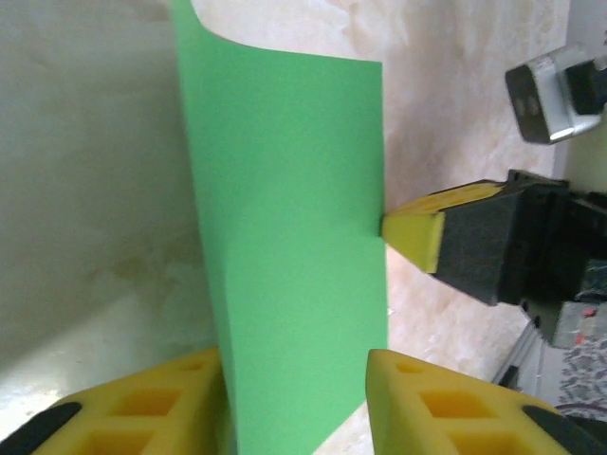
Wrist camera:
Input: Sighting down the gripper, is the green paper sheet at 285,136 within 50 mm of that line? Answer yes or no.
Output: yes
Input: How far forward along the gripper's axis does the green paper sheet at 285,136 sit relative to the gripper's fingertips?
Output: The green paper sheet at 285,136 is 85 mm ahead.
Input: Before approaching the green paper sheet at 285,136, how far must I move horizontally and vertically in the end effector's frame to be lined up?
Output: Move 6 mm to the left and 39 mm up.
